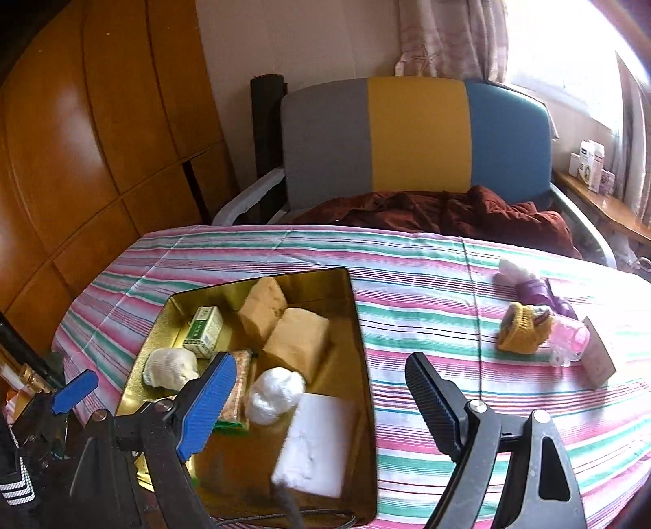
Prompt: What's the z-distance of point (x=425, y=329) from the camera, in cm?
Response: 28.0

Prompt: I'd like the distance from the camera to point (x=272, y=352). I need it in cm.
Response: 25.1

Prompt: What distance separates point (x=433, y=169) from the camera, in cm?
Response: 76.8

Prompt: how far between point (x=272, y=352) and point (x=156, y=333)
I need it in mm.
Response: 184

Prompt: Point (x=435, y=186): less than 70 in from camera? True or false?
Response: true

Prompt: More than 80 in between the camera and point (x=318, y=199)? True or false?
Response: false

